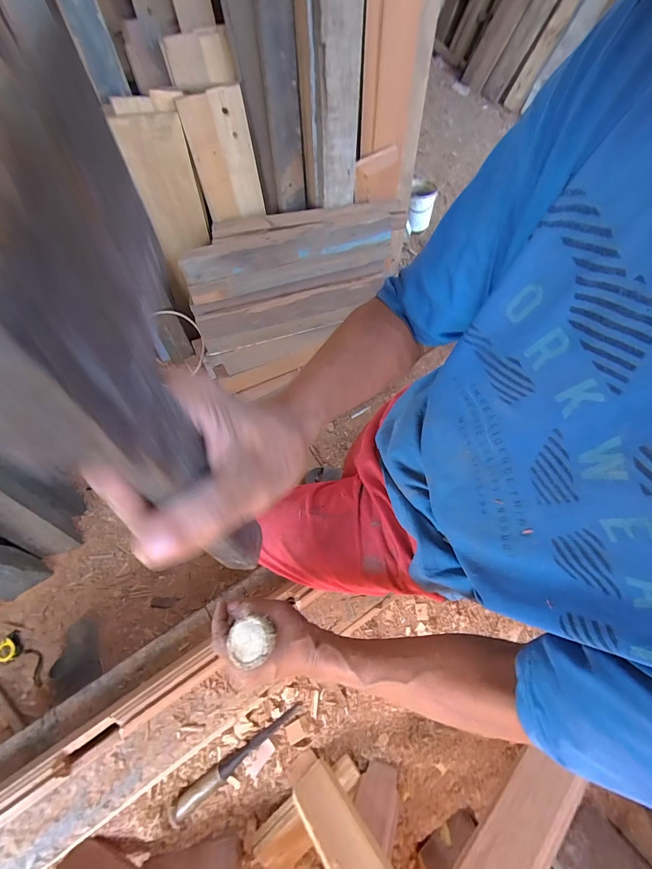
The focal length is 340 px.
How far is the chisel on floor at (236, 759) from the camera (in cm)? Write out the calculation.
Edges: (169, 822), (295, 703)
Real size: about 37.8 cm
Size in pixels = sqrt((295 - 169)^2 + (822 - 703)^2) = 173 px
Depth = focal length * real size / size in pixels = 340 * 37.8 / 173 = 74.3 cm
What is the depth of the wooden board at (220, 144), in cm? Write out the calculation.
Edges: (207, 89), (233, 218)
Real size: about 44.6 cm
Size in pixels = sqrt((233 - 207)^2 + (218 - 89)^2) = 132 px
Depth = focal length * real size / size in pixels = 340 * 44.6 / 132 = 114.9 cm
